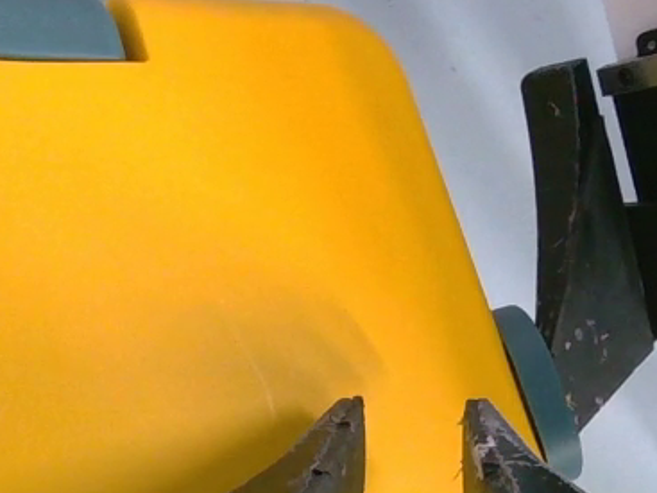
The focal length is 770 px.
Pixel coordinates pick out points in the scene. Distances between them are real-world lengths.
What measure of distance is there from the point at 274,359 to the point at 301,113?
56 mm

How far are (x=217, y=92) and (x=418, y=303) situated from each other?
6.1cm

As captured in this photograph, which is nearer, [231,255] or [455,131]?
[231,255]

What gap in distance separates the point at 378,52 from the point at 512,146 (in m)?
0.278

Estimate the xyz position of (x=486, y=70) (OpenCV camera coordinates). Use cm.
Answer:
(9.4, -10.3, 46.0)

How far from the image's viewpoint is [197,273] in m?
0.144

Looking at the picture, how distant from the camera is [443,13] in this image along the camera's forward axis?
45.6cm

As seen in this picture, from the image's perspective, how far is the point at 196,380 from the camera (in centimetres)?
13.6

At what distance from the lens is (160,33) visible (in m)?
0.160

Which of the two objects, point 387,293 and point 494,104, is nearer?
point 387,293

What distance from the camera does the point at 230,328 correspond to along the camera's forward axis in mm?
143

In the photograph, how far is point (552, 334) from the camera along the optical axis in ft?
0.692

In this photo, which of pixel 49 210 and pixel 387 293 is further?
pixel 387 293

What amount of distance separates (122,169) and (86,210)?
1.1 centimetres

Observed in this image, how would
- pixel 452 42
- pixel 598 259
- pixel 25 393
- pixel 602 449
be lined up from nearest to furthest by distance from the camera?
pixel 25 393 < pixel 598 259 < pixel 602 449 < pixel 452 42

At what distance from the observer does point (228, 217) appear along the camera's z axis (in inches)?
6.00

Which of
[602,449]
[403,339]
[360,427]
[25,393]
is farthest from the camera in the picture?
[602,449]

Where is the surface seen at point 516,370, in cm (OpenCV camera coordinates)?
(4.7, 3.1, 18.6)

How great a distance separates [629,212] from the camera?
0.797ft

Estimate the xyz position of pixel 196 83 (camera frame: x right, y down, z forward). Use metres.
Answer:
(-0.026, -0.032, 0.160)

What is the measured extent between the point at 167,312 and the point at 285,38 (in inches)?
2.83

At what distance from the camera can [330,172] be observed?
17.1cm

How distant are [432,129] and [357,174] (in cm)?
25.2
